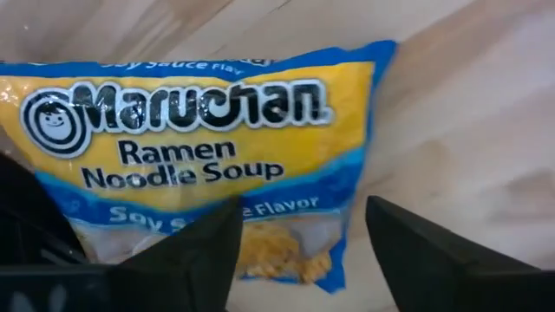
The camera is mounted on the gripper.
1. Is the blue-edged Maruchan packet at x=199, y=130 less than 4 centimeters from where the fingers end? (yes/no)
no
